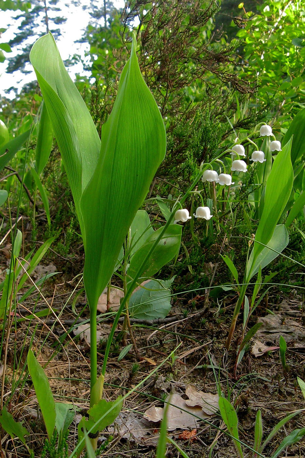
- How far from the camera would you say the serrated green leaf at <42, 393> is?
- roughly 23.6 centimeters
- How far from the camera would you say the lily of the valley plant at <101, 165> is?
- roughly 22.0 centimeters
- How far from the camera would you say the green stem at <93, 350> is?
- roughly 25.0 centimeters
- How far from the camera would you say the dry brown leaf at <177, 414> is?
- roughly 30.4 centimeters
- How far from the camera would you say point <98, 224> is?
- roughly 23.6 centimeters
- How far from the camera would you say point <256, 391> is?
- roughly 32.3 centimeters
